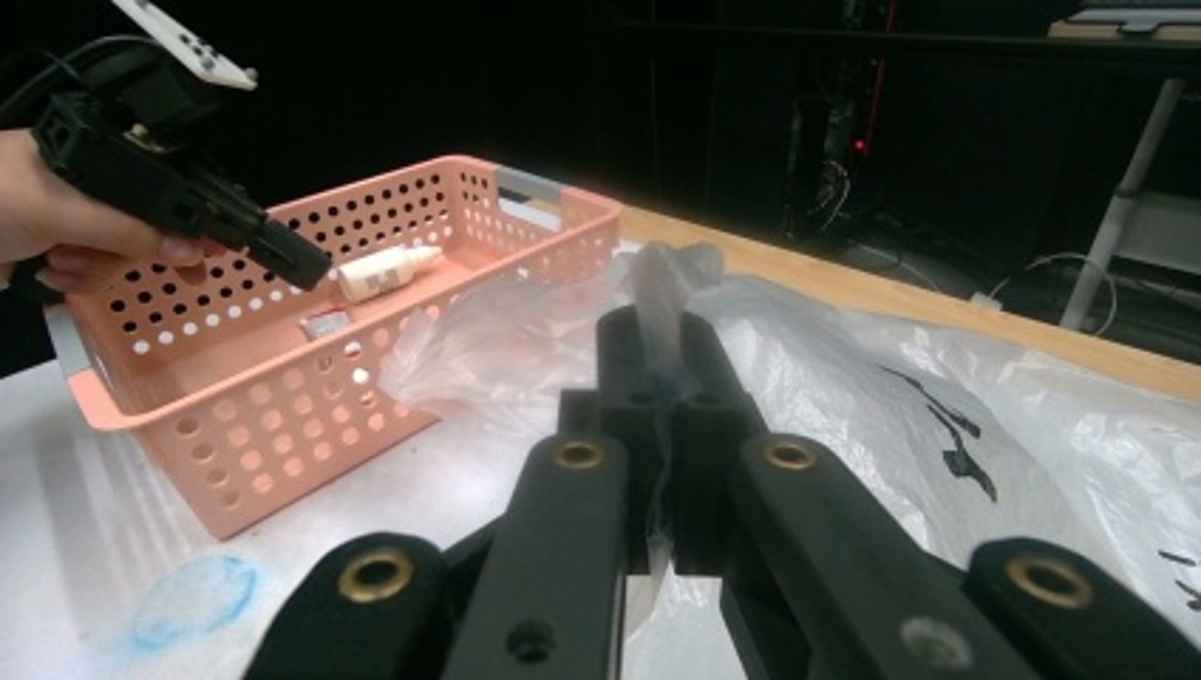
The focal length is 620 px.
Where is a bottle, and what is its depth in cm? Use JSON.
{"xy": [372, 276], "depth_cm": 47.0}
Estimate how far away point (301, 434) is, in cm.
29.3
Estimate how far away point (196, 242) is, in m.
0.315
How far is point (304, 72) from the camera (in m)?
1.026
